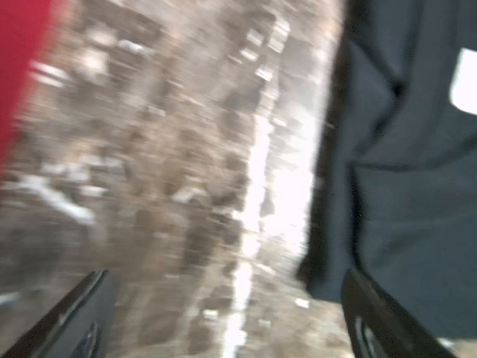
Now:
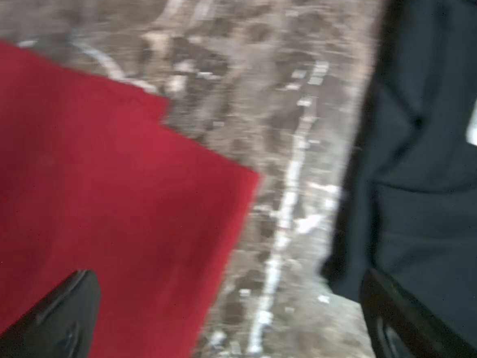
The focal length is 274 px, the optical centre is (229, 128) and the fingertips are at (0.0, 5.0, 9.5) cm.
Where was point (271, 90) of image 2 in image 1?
[222, 62]
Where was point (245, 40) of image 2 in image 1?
out of view
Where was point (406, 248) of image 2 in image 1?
[390, 236]
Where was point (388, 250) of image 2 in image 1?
[371, 240]
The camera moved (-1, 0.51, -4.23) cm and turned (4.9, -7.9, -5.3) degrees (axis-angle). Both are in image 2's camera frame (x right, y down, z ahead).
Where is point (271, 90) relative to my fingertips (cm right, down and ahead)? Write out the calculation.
In image 1: (222, 62)
Lens distortion: small
Without the rotation = (222, 62) rotated by (-4.9, 7.9, 5.3) degrees = (265, 87)
Shift in x = 265 - 271 = -6 px, too small to triangulate
Depth ≈ 19.8 cm
Right of the camera ≈ 3.0 cm
Down from the camera ≈ -2.6 cm
Offset = (right, down, depth) - fingertips = (3.0, -2.6, 19.8) - (0.0, 5.0, 9.5) = (3.0, -7.6, 10.3) cm
If I closed now, would that point be between the fingertips? no
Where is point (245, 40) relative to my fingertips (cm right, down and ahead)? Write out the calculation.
In image 1: out of view, so can't triangulate
Depth ≈ 20.1 cm
Right of the camera ≈ 1.2 cm
Down from the camera ≈ -6.0 cm
Offset = (right, down, depth) - fingertips = (1.2, -6.0, 20.1) - (0.0, 5.0, 9.5) = (1.2, -11.0, 10.6) cm
If I closed now, would that point be between the fingertips? no
